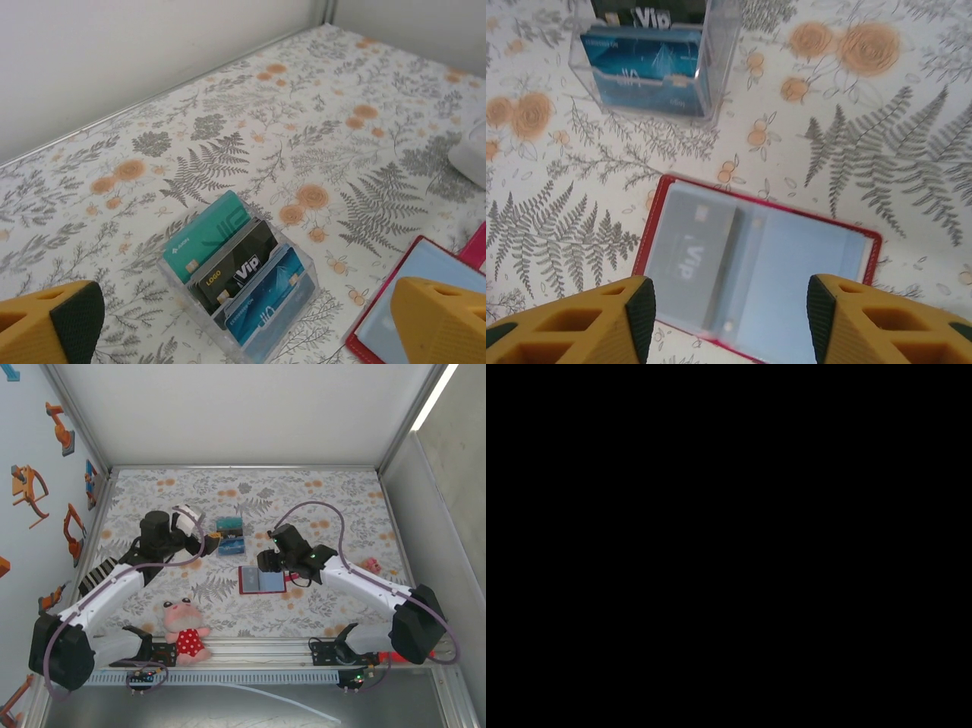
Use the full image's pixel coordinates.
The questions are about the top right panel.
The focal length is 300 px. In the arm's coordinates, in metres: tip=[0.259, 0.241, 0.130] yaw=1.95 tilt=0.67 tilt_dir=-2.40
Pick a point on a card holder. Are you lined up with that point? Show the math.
Card holder: at (760, 266)
Going straight down, the gripper lands at: (775, 258)
Offset right in the image ≈ -0.009 m
Offset up in the image ≈ -0.005 m
Image right, in the arm's axes = (cos(yaw), sin(yaw)) = (cos(1.95), sin(1.95)) = (-0.370, 0.929)
Image up, in the arm's axes = (-sin(yaw), cos(yaw)) = (-0.929, -0.370)
Move = offset right × image right + offset up × image up = -0.009 × (-0.370, 0.929) + (-0.005) × (-0.929, -0.370) = (0.008, -0.007) m
New position = tip + move = (0.259, 0.241) + (0.008, -0.007) = (0.267, 0.234) m
Distance to move = √(0.008² + (-0.007)²) = 0.011 m
Lined up (within 0.02 m)? 0.011 < 0.02, so yes
